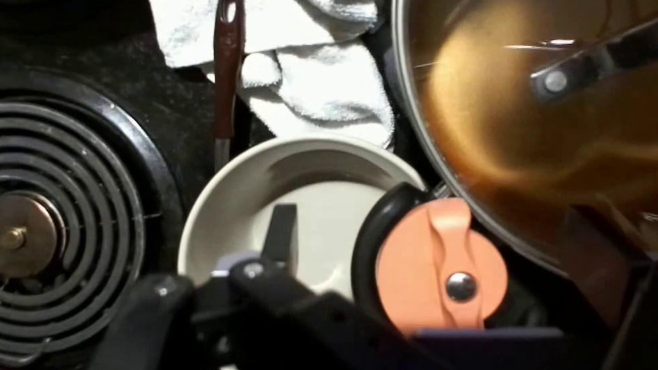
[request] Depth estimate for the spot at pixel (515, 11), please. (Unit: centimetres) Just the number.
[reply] 28.8
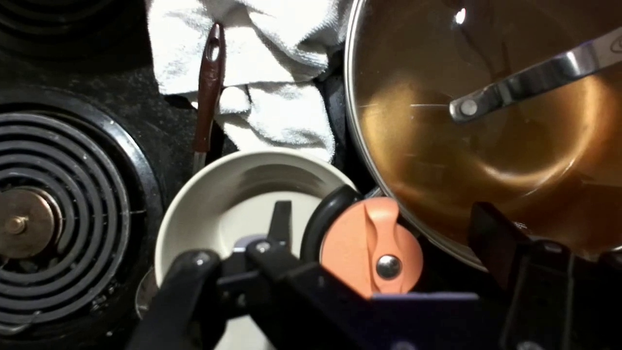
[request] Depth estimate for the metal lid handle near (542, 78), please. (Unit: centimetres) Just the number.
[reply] 16.7
